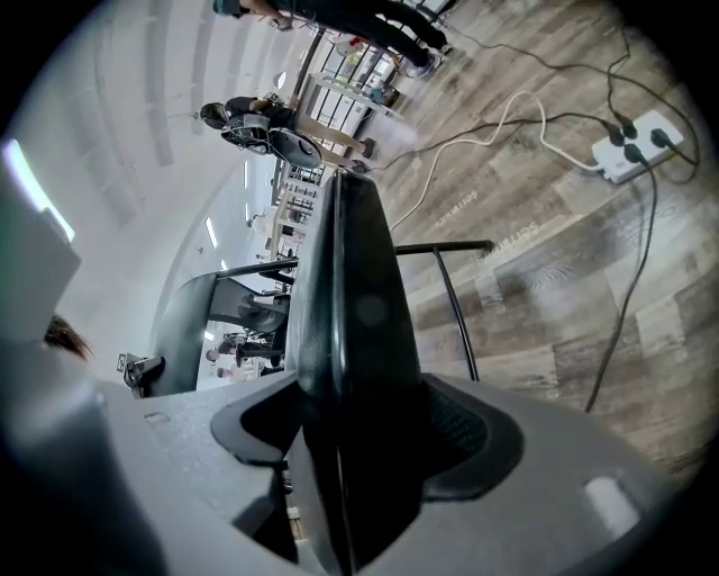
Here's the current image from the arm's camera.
camera depth of the seat at pixel column 360, row 304:
10.0 cm.
camera depth of the point at column 429, row 317:
51.5 cm.
camera depth of the point at column 366, row 307:
10.0 cm.
camera depth of the point at column 339, row 141:
115.2 cm.
